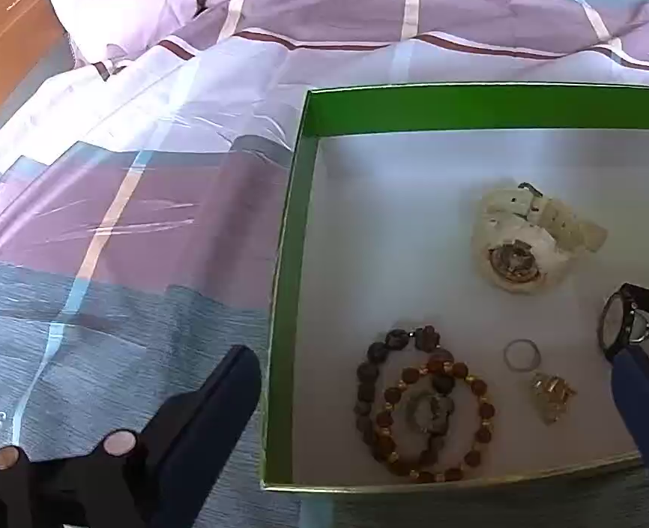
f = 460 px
more distant: the spot at (514, 177) or the spot at (581, 494): The spot at (514, 177).
more distant: the spot at (344, 259) or the spot at (335, 28): The spot at (335, 28).
lens-to-spot at (614, 348) distance: 18.8 centimetres.
dist the spot at (483, 432) to the spot at (353, 395): 6.5 centimetres.
the spot at (353, 395) depth (from camera): 22.1 centimetres.
the spot at (344, 259) to the spot at (614, 348) dist: 15.4 centimetres.
